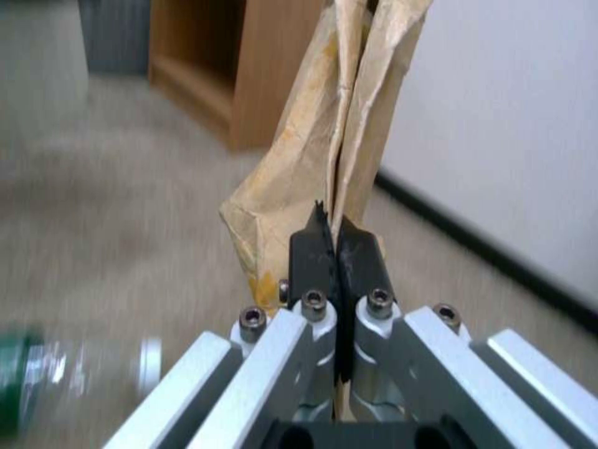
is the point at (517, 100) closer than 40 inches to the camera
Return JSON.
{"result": true}

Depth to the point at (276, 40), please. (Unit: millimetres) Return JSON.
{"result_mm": 725}

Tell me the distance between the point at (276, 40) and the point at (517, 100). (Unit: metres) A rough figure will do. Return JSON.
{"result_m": 0.54}

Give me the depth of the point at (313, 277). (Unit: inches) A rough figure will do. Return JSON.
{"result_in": 4}

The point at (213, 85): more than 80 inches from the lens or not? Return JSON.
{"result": false}

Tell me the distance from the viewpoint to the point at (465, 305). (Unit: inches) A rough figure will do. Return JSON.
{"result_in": 24}

